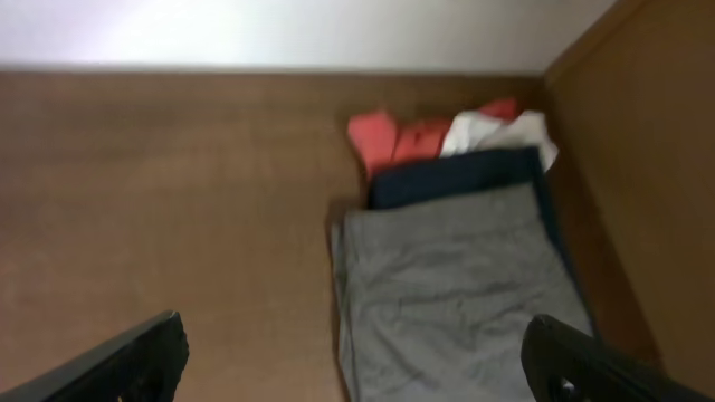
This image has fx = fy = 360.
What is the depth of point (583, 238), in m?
0.473
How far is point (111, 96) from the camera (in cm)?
39.3
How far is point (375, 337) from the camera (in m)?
0.330
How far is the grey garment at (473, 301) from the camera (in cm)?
37.7
